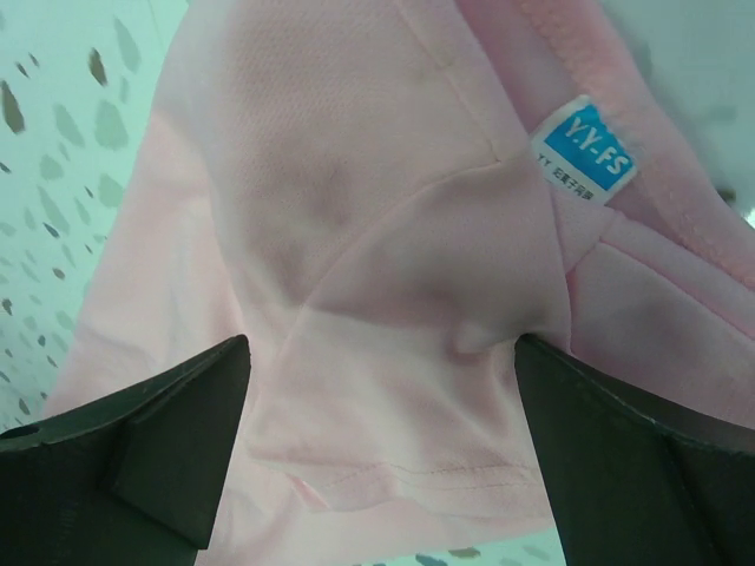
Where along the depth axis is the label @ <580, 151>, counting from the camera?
Around 11.2 cm.
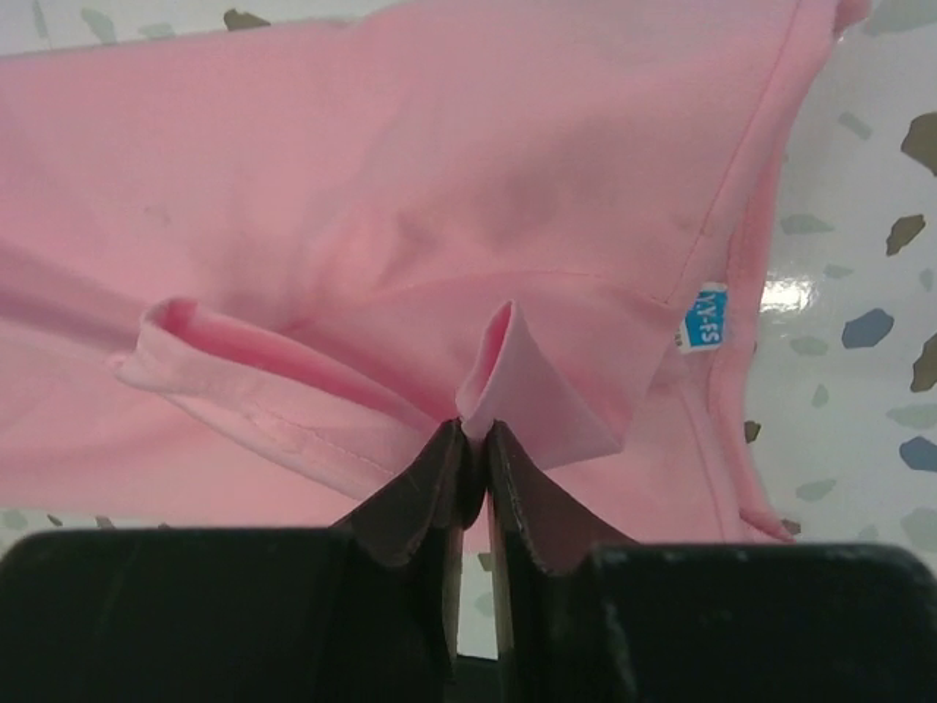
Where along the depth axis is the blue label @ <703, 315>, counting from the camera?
Around 19.6 cm.
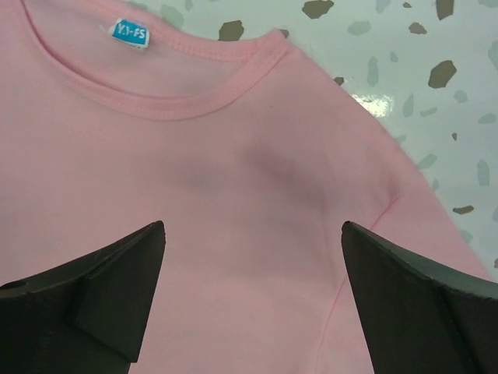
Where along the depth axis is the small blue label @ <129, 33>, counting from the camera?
Around 19.7 cm.
